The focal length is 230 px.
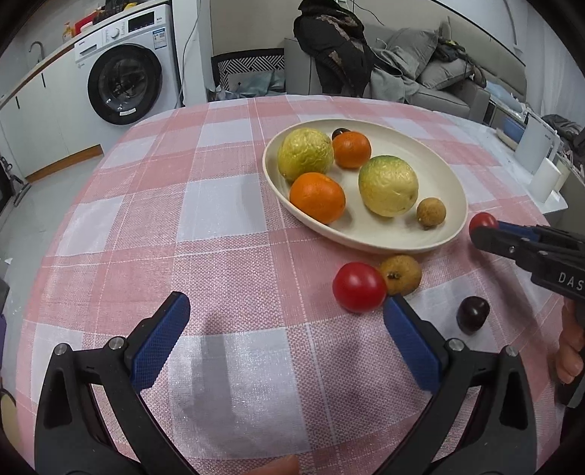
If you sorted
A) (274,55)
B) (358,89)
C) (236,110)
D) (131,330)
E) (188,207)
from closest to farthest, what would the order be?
1. (131,330)
2. (188,207)
3. (236,110)
4. (358,89)
5. (274,55)

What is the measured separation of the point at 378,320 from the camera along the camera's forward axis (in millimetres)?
152

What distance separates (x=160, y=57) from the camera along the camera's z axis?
2.533ft

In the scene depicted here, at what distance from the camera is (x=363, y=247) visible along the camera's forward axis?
0.16m

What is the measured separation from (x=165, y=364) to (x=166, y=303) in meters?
0.06

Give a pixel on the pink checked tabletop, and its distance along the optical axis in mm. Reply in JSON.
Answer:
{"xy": [224, 255], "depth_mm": 182}

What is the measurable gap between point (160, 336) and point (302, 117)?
384 millimetres

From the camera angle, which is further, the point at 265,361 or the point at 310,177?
the point at 310,177

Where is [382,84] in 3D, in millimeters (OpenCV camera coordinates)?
(527, -873, 1050)

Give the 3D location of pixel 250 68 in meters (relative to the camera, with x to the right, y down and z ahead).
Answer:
(-0.361, -1.483, 1.622)

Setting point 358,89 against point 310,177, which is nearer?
point 310,177

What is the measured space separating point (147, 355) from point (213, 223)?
0.496 feet

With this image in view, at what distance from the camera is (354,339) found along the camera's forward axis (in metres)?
0.14

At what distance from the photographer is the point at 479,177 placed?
0.29 m

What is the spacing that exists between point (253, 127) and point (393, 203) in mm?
257

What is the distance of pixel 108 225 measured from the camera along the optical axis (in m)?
0.19

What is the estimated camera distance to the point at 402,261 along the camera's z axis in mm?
150

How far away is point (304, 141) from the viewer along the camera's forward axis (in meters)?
0.20
